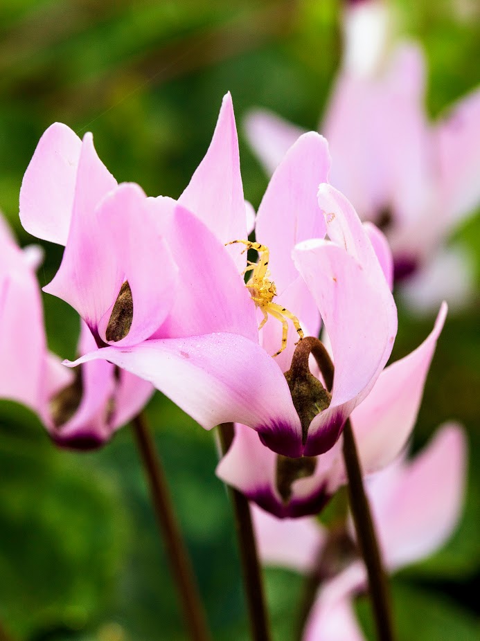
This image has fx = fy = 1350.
From this photo, how wide is the cyclamen petal at pixel 215,383?
=> I'd put it at 0.3 in.
Is the pink flower in background at pixel 329,469 or the cyclamen petal at pixel 215,383 the nearer one?
=> The cyclamen petal is the nearer one.
Compute the real length of the yellow crab spider at pixel 267,291.
=> About 0.4 in.
